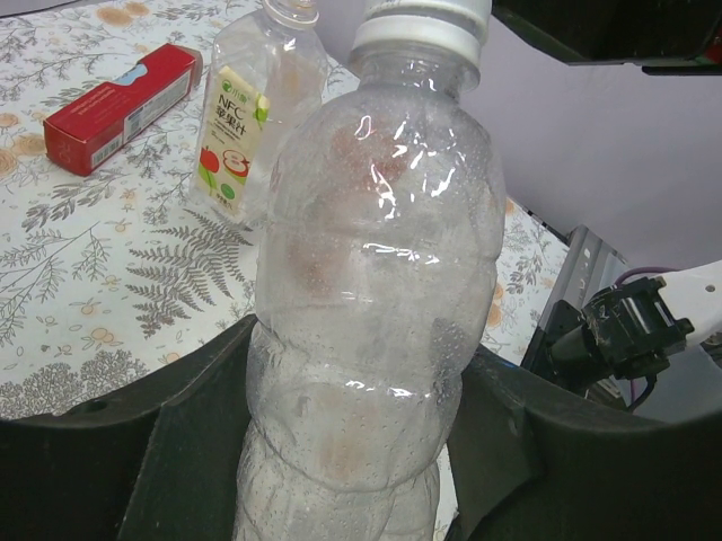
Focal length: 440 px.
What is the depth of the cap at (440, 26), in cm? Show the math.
Actual size ≈ 2.5 cm
Edges: (366, 15), (486, 34)
Size in pixels = √((486 − 366)² + (34 − 15)²) = 121 px
Distance from the camera = focal length × actual size / size in pixels = 440 × 2.5 / 121 = 9.1 cm
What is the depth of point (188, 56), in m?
0.502
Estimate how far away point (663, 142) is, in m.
0.591
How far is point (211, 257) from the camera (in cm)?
42.9
